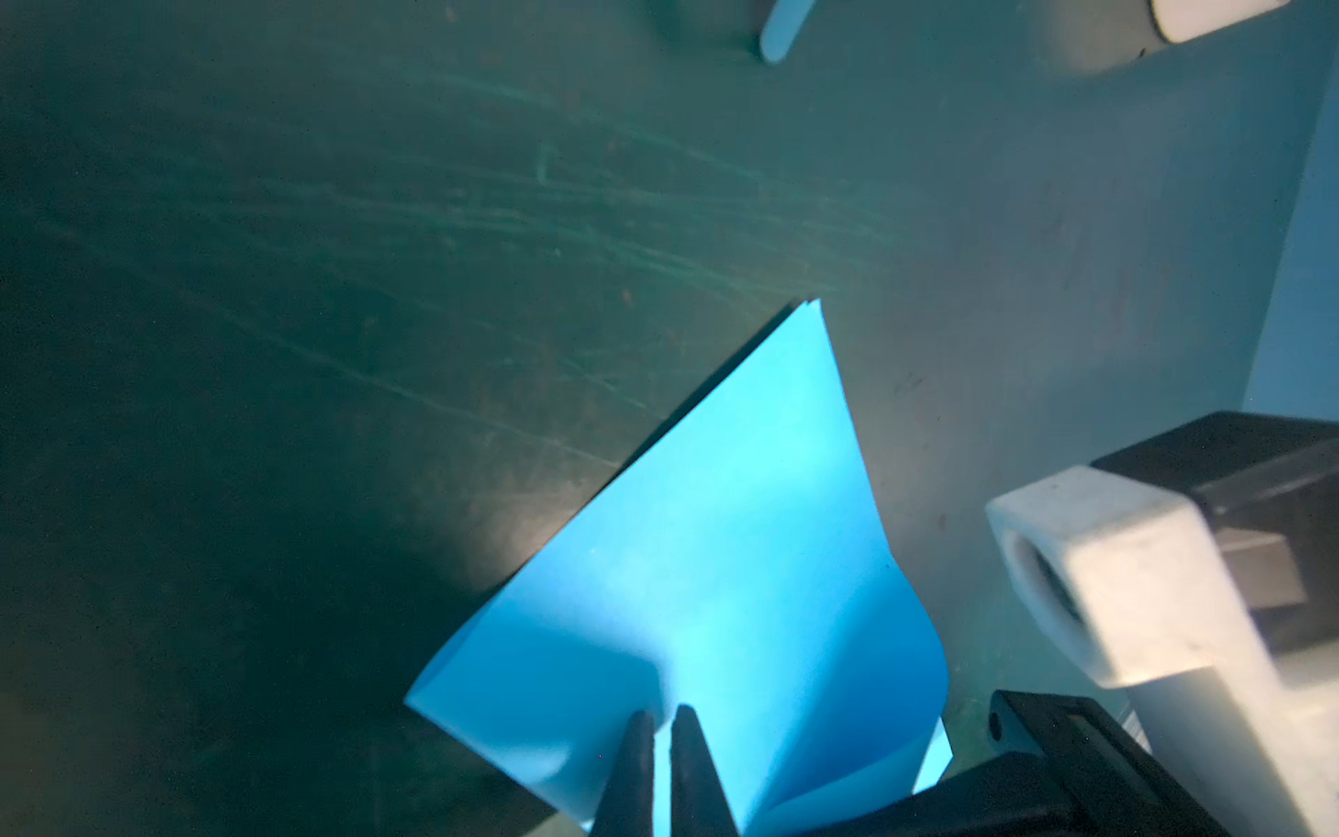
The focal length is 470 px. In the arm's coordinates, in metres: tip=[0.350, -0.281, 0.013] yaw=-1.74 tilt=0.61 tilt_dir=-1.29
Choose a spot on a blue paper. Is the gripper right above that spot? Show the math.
Blue paper: at (718, 591)
Spot straight below the gripper: (656, 704)
Error right in the picture ~ 0.016 m
Error up in the picture ~ 0.019 m
Picture right, in the arm's axes = (cos(yaw), sin(yaw)) = (cos(-1.74), sin(-1.74)) = (-0.168, -0.986)
Picture up, in the arm's axes = (-sin(yaw), cos(yaw)) = (0.986, -0.168)
Move = error right * picture right + error up * picture up = 0.016 * (-0.168, -0.986) + 0.019 * (0.986, -0.168) = (0.016, -0.019) m
New position = tip + move = (0.350, -0.281) + (0.016, -0.019) = (0.366, -0.300) m
Distance to move = sqrt(0.016**2 + (-0.019)**2) = 0.025 m
Lined up (within 0.02 m)? 0.025 >= 0.02, so no
